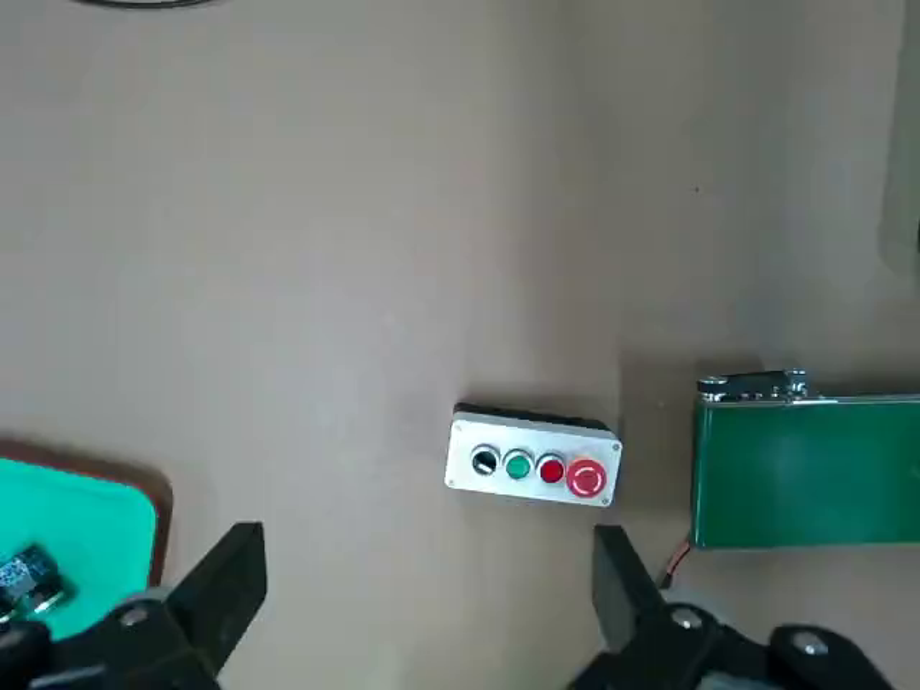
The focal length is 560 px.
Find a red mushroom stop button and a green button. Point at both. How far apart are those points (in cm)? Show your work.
Red mushroom stop button: pixel (585, 477), depth ≈ 53.8 cm
Green button: pixel (519, 466), depth ≈ 54.6 cm
Gap across the image ≈ 6.4 cm
Depth gap = 54.6 − 53.8 = 0.8 cm
Total distance = √(gap across the image² + depth gap²) = √(6.4² + 0.8²) = 6.4 cm
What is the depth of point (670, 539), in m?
0.642
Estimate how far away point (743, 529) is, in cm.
57.3
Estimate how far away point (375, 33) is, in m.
0.548
